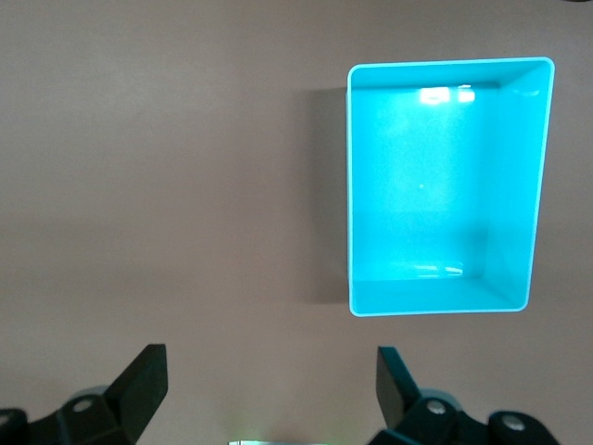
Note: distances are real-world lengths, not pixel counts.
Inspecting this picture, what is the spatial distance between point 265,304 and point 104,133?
14.31 inches

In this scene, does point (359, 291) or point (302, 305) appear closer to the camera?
point (359, 291)

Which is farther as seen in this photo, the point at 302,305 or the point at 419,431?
the point at 302,305

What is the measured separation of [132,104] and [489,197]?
555 mm

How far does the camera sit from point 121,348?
0.615 metres

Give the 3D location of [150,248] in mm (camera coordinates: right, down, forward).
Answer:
(-238, 40, 575)

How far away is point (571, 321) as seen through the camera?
1.922 ft

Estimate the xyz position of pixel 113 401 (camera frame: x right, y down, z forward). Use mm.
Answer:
(-59, 56, 113)

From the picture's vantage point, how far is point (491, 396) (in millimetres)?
621

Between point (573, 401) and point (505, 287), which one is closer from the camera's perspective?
point (505, 287)

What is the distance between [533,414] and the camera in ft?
2.050

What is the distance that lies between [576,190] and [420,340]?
335 millimetres

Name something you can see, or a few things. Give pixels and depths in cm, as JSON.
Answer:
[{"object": "bin", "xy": [443, 185], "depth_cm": 54.5}]

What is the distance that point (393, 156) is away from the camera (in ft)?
1.763

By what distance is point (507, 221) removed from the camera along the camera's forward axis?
1.654 ft

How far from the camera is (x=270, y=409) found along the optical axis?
2.092 ft

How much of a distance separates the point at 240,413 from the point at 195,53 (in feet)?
1.967

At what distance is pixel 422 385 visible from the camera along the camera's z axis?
0.619 metres
